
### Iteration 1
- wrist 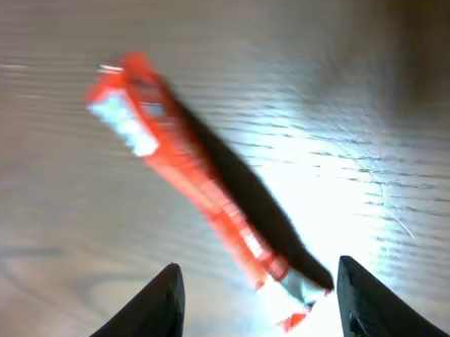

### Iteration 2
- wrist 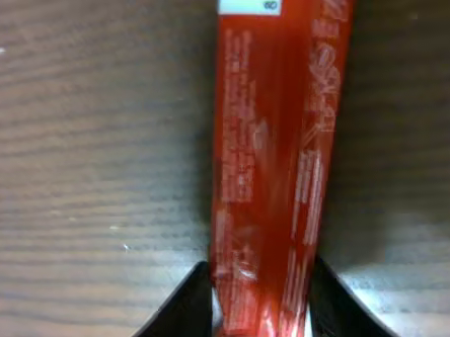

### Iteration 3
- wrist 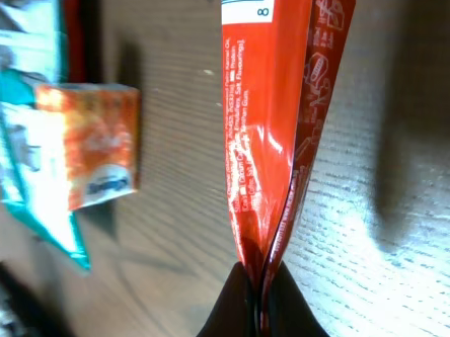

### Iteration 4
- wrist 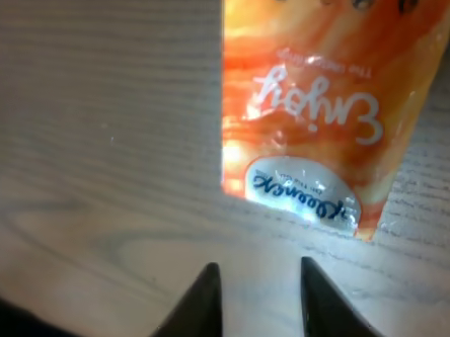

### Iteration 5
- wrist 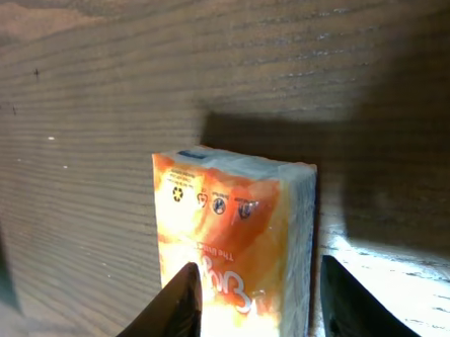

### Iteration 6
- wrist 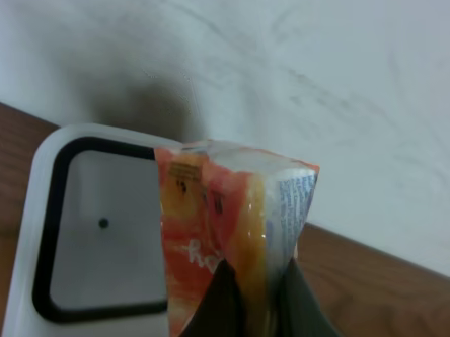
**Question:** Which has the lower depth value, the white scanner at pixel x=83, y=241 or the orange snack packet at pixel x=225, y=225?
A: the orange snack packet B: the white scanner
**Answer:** A

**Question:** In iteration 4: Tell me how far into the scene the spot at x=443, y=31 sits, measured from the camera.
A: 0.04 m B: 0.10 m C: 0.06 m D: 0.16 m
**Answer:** C

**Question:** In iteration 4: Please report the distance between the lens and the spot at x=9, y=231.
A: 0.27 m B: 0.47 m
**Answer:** A

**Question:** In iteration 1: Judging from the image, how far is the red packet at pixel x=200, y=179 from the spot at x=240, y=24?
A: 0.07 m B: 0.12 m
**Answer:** A

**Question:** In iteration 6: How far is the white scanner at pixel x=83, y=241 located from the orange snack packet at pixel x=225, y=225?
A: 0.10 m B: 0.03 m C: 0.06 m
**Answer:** A

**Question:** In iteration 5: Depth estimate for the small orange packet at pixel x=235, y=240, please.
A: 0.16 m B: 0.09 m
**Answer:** B

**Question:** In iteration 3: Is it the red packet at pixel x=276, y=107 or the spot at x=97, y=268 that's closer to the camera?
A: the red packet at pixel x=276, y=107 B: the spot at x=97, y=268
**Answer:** A

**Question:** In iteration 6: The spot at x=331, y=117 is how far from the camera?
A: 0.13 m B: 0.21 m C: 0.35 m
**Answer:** B

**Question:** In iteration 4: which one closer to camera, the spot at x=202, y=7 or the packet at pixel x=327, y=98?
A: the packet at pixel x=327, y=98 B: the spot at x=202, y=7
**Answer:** A

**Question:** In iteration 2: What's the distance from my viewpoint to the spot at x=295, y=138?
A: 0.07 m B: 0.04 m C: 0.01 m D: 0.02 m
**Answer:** A

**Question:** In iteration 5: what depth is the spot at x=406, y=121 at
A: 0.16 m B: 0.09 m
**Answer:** B

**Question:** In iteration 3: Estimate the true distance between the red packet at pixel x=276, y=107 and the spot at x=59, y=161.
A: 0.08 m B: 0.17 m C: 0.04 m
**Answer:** B

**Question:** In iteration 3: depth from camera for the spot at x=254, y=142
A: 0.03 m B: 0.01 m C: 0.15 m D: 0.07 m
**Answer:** D

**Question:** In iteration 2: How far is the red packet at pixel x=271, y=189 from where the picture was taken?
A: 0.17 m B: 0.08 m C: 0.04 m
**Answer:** B

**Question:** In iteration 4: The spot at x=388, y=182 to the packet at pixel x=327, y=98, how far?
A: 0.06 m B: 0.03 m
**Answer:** B

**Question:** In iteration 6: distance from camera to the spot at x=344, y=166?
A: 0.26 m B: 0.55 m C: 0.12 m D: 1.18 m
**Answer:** A

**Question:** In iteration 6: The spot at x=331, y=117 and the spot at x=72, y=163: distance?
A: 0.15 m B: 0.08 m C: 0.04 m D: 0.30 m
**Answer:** A

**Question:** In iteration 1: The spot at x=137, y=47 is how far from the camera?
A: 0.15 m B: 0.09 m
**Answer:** A

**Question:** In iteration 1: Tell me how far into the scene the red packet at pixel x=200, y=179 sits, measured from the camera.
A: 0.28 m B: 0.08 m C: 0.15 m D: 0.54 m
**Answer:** C

